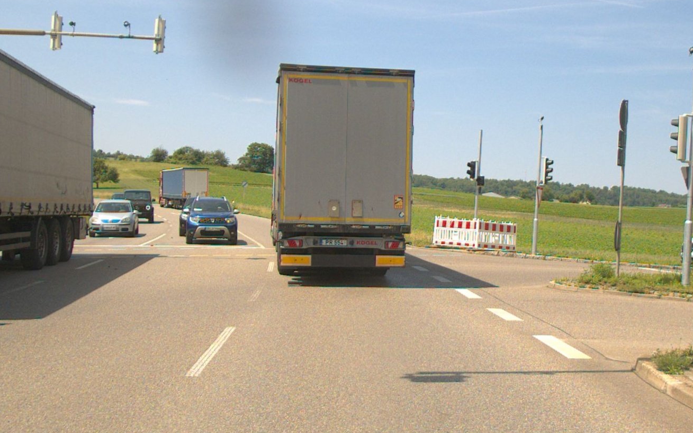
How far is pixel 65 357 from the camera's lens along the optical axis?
883 cm

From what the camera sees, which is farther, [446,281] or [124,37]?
[124,37]

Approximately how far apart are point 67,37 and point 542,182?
51.6ft

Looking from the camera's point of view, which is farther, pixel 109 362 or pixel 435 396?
pixel 109 362

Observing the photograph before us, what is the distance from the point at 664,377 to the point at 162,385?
14.2 feet

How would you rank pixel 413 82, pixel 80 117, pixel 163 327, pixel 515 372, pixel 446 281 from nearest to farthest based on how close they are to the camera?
pixel 515 372 < pixel 163 327 < pixel 413 82 < pixel 446 281 < pixel 80 117

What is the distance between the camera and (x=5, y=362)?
8531 millimetres

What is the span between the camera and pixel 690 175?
16873 millimetres

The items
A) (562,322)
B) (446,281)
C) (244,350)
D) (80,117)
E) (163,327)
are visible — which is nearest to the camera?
(244,350)

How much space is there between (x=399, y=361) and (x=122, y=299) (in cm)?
663

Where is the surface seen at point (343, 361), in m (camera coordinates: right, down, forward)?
(-0.02, 1.38, 8.61)

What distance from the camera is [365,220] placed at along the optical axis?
51.8 ft

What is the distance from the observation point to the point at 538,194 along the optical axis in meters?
28.6

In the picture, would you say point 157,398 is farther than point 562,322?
No

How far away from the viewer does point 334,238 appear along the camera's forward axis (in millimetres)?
19220

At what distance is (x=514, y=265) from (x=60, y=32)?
537 inches

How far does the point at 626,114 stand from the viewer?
55.1ft

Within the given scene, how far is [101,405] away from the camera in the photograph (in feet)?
22.0

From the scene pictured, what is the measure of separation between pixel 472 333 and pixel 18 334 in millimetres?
5396

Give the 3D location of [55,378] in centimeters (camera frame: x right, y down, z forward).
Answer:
(-255, 135, 769)

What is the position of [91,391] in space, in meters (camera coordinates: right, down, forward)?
(-2.07, 1.36, 7.12)

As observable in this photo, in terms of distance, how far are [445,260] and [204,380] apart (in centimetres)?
1893

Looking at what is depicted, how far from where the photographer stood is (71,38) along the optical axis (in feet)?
74.4
